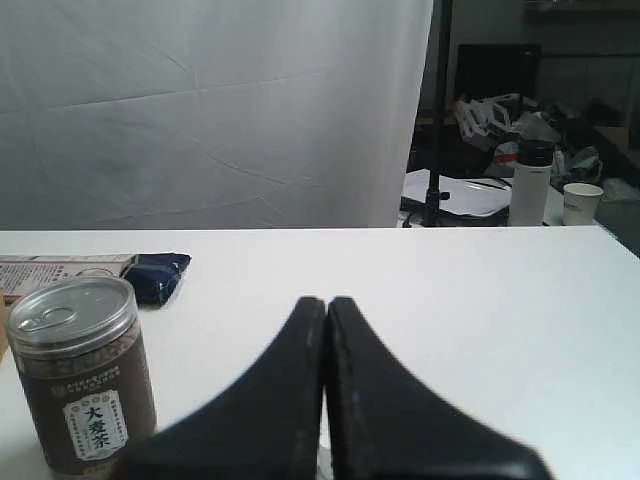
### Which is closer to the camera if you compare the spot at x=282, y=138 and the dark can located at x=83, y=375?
Going with the dark can located at x=83, y=375.

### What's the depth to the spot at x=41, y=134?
About 979 mm.

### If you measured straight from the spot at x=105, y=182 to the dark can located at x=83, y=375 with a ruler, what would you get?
812 mm or so.

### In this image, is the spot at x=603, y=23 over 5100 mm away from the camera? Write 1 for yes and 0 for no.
0

